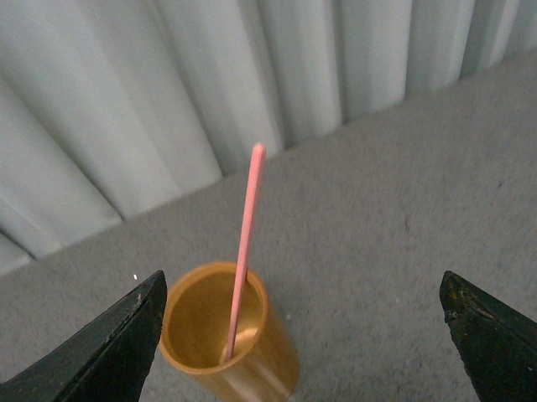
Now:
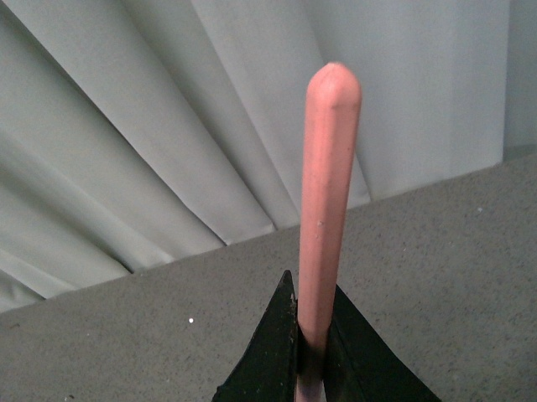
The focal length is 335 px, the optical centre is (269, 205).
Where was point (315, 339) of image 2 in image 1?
on the gripper
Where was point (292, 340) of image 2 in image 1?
on the gripper
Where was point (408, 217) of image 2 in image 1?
[144, 230]
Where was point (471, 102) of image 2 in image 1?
[164, 133]
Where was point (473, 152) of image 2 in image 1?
[189, 172]
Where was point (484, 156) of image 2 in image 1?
[200, 175]
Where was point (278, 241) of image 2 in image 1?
[31, 270]
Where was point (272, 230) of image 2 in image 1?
[27, 261]
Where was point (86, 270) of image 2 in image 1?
out of view
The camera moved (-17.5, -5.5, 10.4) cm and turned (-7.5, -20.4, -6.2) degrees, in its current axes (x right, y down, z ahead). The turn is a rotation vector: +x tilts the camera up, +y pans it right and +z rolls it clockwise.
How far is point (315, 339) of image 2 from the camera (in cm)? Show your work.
Same point in image 1: it moves with the camera, so can't triangulate
Depth: about 7.8 cm
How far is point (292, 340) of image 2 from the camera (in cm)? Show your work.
Same point in image 1: it moves with the camera, so can't triangulate
Depth: about 7.0 cm
